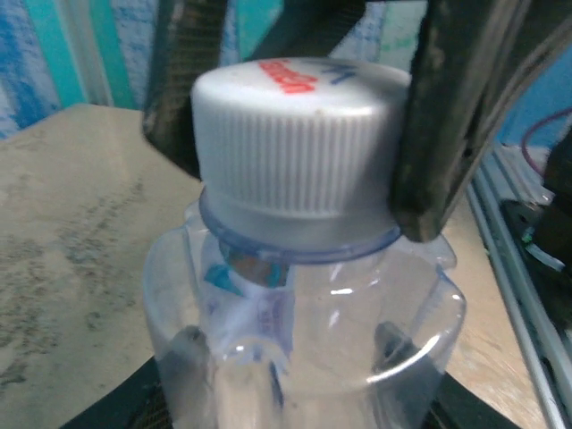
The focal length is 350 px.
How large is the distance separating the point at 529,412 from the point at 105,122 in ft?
2.271

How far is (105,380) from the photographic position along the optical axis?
25.2 cm

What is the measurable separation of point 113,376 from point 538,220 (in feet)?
1.393

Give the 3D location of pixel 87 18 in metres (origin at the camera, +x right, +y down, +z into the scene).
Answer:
(-0.374, -0.367, 0.643)

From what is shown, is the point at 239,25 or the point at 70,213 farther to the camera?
the point at 239,25

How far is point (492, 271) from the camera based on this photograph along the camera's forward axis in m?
0.361

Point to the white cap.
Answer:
(299, 147)

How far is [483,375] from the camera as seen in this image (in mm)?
268

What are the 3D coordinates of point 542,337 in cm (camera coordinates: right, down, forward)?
(22.3, 10.7, 30.2)

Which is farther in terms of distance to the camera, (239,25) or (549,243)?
(239,25)

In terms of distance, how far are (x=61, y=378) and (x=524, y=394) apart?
13.45 inches

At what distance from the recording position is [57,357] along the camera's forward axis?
10.38 inches

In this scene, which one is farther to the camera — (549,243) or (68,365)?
(549,243)

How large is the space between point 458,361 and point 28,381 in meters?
0.324

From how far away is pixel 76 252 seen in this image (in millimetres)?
355

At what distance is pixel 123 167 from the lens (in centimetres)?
49.4

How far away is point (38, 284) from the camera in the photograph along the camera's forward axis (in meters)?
0.319

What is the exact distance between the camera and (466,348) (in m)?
0.287

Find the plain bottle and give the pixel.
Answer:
(304, 340)
